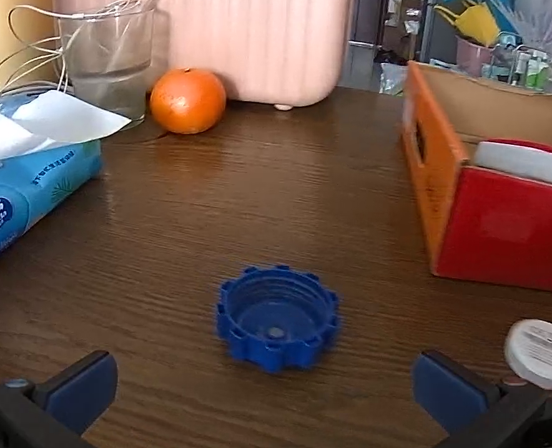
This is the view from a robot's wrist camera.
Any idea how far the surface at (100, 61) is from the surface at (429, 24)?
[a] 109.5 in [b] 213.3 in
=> [a] 109.5 in
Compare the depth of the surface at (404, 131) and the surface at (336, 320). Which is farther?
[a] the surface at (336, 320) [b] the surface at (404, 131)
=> [b] the surface at (404, 131)
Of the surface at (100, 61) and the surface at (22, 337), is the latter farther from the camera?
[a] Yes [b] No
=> [b] No
